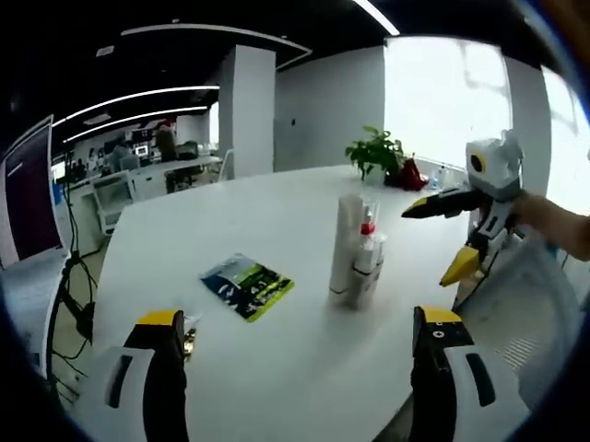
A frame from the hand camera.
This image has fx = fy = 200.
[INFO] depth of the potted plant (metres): 1.00
